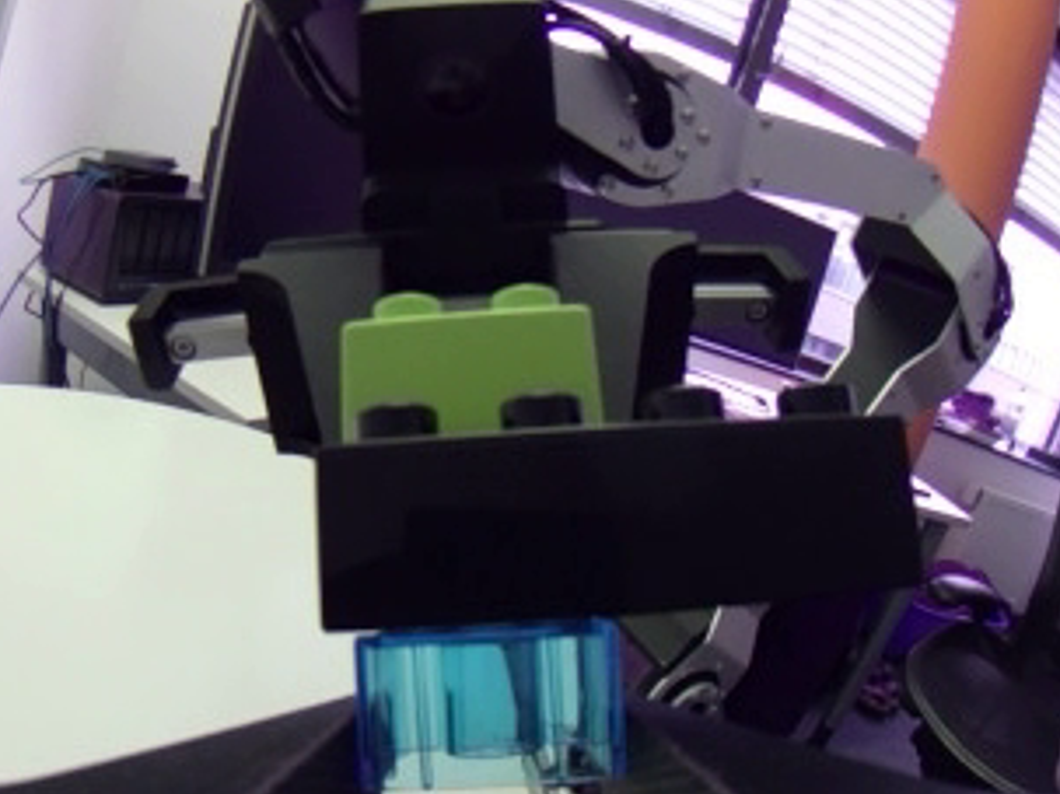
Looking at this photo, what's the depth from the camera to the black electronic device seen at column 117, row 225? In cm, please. 115.0 cm.
